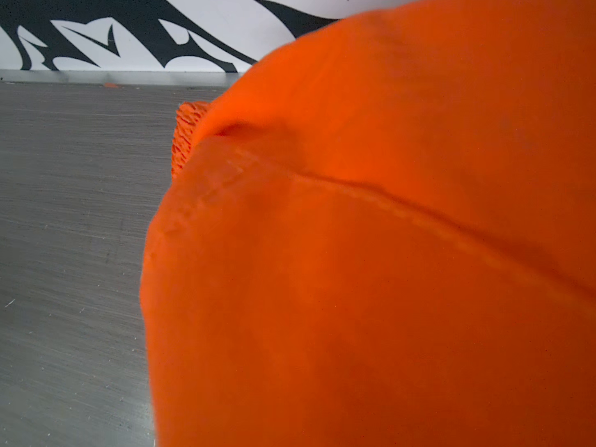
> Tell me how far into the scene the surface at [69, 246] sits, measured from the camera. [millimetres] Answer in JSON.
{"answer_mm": 404}
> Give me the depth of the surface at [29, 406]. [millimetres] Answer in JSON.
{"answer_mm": 385}
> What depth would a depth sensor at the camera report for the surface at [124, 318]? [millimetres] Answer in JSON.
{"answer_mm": 366}
